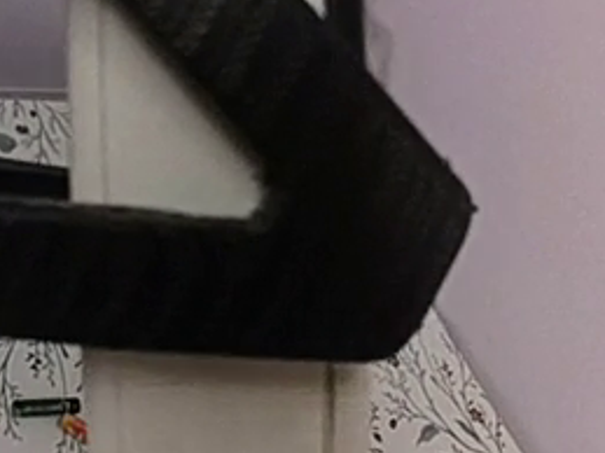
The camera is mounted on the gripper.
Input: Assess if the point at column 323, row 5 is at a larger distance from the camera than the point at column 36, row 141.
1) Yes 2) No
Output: 2) No
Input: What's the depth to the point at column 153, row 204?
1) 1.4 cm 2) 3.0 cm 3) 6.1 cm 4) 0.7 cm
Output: 3) 6.1 cm
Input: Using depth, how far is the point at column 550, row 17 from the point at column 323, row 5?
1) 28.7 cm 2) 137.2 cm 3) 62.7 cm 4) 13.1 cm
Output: 3) 62.7 cm
